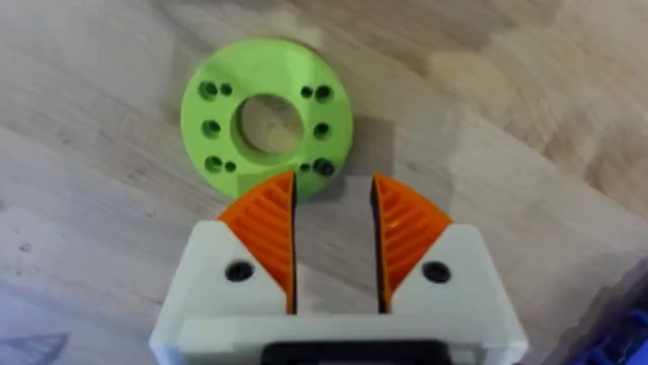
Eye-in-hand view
Taking depth into account, what's the distance between point [223, 176] and the lime-green disc at pixel [265, 115] (inches)?
=> 1.6 in.
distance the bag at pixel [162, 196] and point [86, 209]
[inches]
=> I don't see the bag anywhere in the frame.
